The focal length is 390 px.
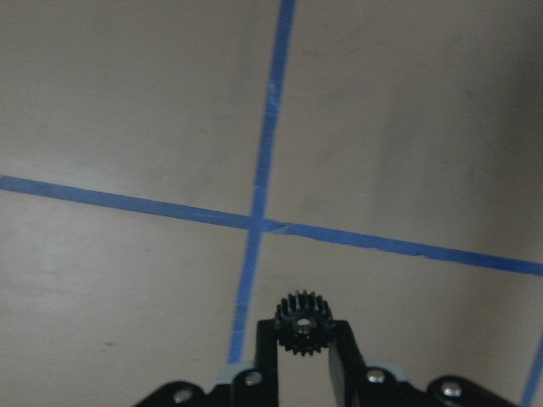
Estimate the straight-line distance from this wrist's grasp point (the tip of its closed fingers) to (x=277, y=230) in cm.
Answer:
12.8

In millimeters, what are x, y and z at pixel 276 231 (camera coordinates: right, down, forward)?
(2, 20, 282)

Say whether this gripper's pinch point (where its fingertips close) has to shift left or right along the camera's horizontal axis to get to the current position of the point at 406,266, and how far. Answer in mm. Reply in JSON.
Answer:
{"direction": "right", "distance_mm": 87}

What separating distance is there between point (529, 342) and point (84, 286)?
34.2 cm

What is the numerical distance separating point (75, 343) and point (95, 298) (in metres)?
0.040

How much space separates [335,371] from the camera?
141 mm

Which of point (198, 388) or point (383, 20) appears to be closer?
point (198, 388)

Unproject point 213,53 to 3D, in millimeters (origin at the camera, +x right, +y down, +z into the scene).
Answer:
(-39, -97, 256)

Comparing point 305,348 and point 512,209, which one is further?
point 512,209

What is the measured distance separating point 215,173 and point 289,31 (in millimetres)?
105

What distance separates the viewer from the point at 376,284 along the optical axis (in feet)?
0.963

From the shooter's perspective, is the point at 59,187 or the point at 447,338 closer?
the point at 59,187

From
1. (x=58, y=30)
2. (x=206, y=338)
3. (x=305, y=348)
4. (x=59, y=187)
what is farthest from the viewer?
(x=206, y=338)

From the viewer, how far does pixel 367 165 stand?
275 millimetres

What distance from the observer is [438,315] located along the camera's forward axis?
11.84 inches

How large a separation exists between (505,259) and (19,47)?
366mm

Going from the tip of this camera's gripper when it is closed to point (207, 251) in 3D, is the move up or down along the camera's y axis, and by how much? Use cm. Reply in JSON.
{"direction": "up", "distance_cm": 2.3}

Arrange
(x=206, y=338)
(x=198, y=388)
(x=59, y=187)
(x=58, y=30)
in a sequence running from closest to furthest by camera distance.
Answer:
1. (x=198, y=388)
2. (x=58, y=30)
3. (x=59, y=187)
4. (x=206, y=338)

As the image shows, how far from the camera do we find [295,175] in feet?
0.900

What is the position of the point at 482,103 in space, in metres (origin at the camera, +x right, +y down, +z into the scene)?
(0.143, -0.068, 0.269)

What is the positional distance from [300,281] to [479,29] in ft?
0.689

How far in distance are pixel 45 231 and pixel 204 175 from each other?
0.391 feet

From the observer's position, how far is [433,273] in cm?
29.4

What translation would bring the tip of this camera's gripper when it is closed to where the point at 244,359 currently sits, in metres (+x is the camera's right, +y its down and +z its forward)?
(-0.034, 0.061, 0.142)

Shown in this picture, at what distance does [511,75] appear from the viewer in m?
0.266

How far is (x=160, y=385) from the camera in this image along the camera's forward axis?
1.014 feet

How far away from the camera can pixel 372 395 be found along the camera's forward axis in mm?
104
